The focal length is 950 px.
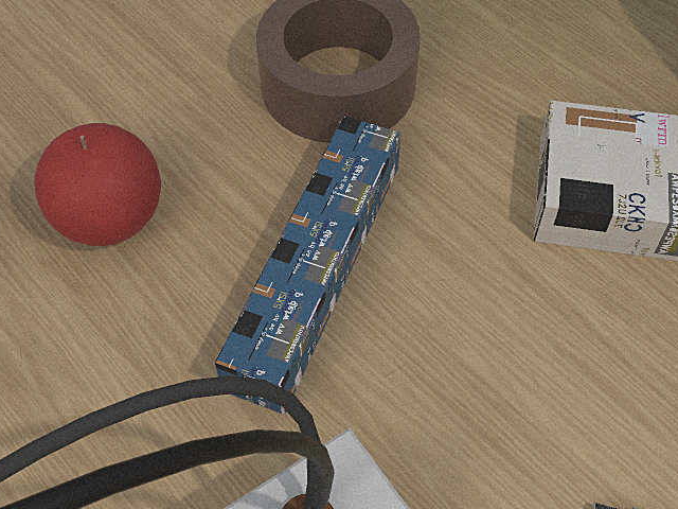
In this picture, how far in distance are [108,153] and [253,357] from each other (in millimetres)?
155

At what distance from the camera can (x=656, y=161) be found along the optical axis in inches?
23.79

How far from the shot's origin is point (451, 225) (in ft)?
2.05

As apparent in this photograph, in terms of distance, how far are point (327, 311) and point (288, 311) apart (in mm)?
38

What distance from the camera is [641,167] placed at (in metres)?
0.60

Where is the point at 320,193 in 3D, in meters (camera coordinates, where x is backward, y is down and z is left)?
(-0.592, -0.038, 0.012)

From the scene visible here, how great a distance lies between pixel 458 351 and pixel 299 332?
0.336 feet

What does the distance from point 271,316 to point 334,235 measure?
0.218ft

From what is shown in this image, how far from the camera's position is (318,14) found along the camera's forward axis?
68.6cm

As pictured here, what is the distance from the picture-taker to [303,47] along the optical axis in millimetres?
703

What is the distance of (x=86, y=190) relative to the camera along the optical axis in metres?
0.56

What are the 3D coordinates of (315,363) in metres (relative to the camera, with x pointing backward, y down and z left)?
(-0.570, 0.065, 0.014)

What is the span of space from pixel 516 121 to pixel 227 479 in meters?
0.33

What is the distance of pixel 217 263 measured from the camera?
610 millimetres

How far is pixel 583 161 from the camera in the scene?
0.60 m

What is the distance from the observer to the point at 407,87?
655 mm

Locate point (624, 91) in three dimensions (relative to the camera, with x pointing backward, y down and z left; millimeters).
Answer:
(-691, -118, -207)

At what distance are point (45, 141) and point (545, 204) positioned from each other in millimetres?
348
